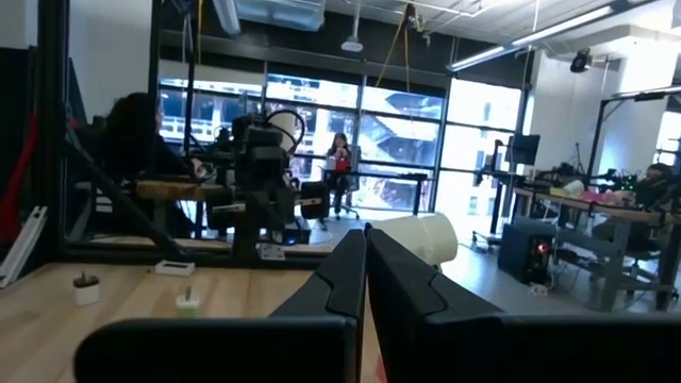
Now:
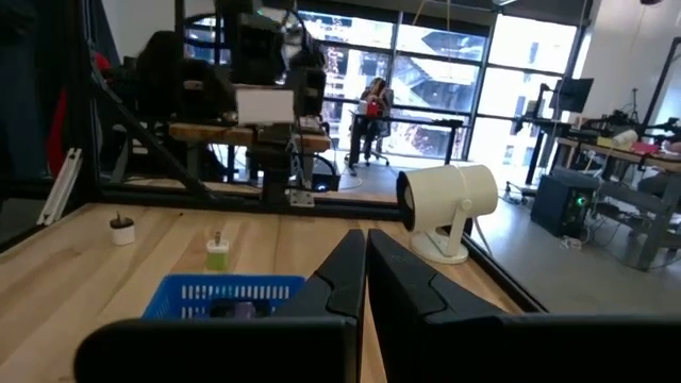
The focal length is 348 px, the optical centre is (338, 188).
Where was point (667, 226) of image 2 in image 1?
[622, 269]
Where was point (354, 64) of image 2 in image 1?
[323, 122]
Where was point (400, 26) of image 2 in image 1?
[364, 87]
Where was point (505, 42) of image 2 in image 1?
[461, 102]
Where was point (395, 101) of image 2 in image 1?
[362, 157]
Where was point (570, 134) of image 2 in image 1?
[526, 185]
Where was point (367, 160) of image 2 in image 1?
[337, 214]
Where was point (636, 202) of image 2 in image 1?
[591, 247]
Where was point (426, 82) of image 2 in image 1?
[391, 138]
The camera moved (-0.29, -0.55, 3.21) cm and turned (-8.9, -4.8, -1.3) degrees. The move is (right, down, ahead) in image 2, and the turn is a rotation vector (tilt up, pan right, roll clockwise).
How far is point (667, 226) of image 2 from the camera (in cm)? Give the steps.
Match in image 1: (622, 269)
Lens distortion: small
Without the rotation = (622, 269) rotated by (8.9, 4.8, 1.3) degrees = (664, 224)
Parallax in x = 664 - 667 = -3 px, too small to triangulate
Depth ≈ 251.3 cm
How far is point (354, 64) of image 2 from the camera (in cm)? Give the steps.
Match in image 1: (323, 122)
Lens distortion: small
Without the rotation = (323, 122) rotated by (8.9, 4.8, 1.3) degrees = (354, 64)
Parallax in x = 354 - 354 = 0 px, too small to triangulate
Depth ≈ 410.7 cm
